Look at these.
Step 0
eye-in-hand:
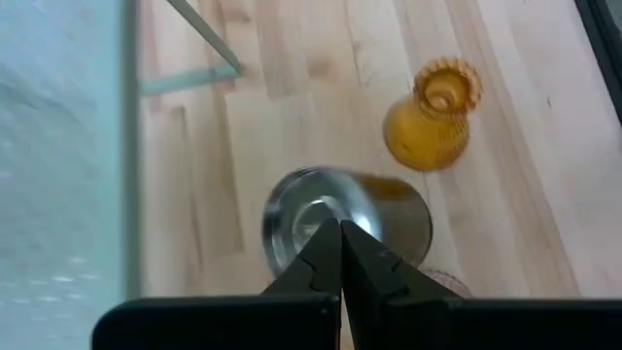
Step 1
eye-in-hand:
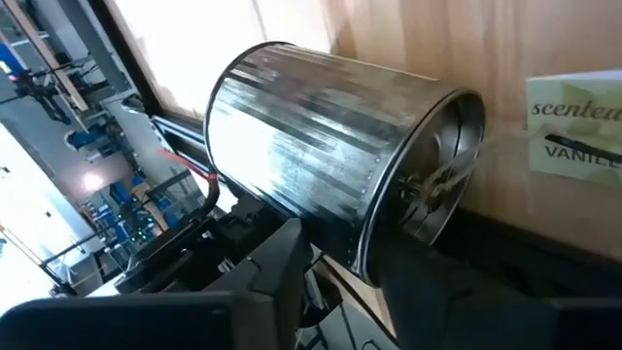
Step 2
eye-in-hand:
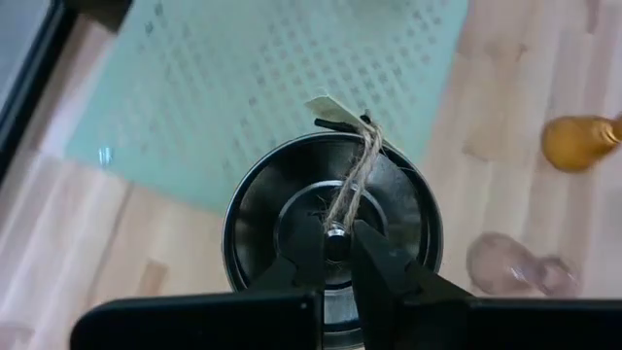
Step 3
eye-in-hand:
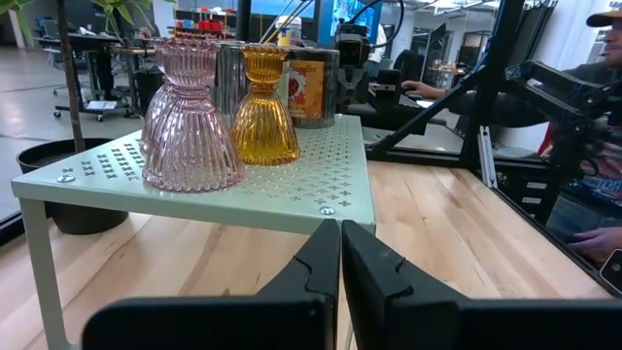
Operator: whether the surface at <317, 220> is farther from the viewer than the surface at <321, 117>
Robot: no
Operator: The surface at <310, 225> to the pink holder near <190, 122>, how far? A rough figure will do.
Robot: 4 inches
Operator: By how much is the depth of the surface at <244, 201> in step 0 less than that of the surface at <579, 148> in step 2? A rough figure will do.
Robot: 2 inches
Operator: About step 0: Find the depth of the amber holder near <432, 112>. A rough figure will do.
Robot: 8 inches
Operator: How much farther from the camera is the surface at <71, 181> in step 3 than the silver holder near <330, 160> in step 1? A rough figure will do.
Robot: 4 inches
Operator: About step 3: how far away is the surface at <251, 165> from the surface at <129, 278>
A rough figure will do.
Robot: 8 inches
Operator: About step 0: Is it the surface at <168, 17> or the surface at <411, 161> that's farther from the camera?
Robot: the surface at <168, 17>
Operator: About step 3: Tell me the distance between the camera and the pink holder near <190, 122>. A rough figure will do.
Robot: 8 inches
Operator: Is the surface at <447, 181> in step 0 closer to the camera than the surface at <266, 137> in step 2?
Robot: yes
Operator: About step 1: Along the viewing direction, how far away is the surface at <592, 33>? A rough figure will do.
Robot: 4 inches
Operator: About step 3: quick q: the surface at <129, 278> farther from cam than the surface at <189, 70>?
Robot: yes
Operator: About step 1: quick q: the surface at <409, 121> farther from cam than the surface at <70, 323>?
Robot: yes
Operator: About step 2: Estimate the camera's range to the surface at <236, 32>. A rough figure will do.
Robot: 16 inches
